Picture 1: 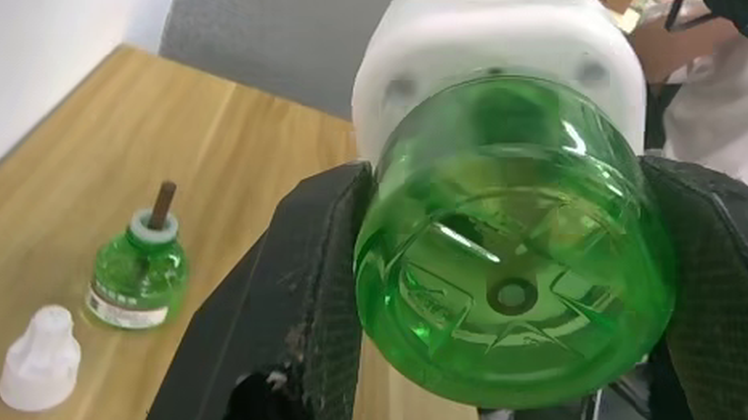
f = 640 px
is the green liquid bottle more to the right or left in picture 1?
right
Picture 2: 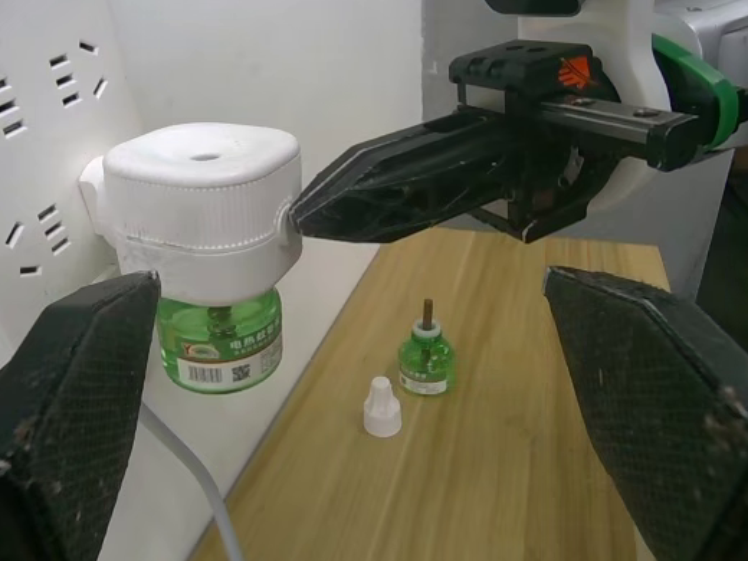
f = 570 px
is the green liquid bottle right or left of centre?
left
